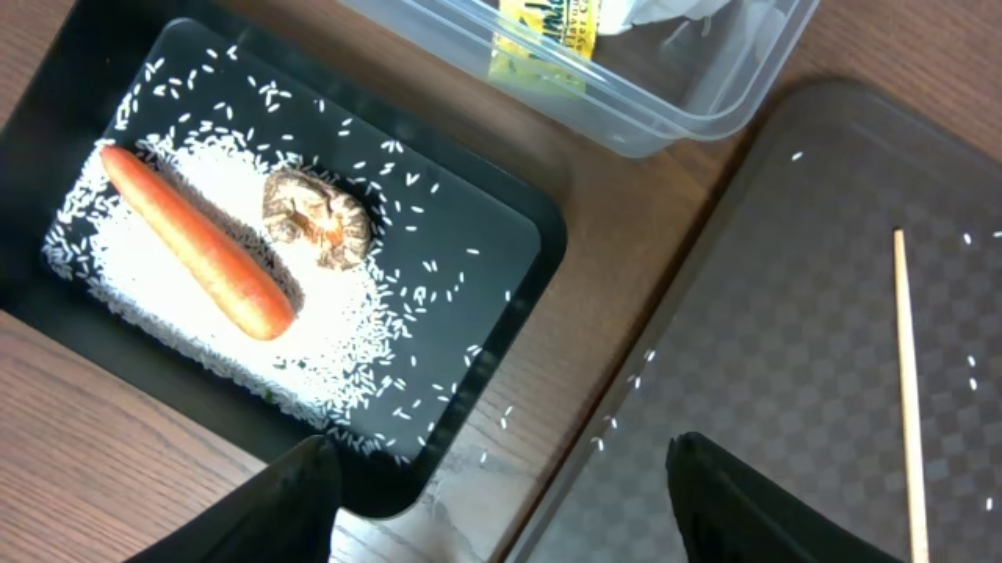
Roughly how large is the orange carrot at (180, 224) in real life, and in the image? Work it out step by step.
Physical span ≈ 13.8 cm
Opposite edges: (108, 147), (282, 332)
Apparent span = √((282 − 108)² + (332 − 147)²) = 254 px
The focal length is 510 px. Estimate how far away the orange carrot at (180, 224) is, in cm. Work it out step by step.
Depth = focal length × physical span ÷ apparent span = 510 × 13.8 ÷ 254 = 27.7 cm
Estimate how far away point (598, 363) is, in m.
0.295
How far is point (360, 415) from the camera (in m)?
0.292
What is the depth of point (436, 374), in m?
0.291
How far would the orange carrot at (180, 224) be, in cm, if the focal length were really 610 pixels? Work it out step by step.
Depth = focal length × physical span ÷ apparent span = 610 × 13.8 ÷ 254 = 33.1 cm
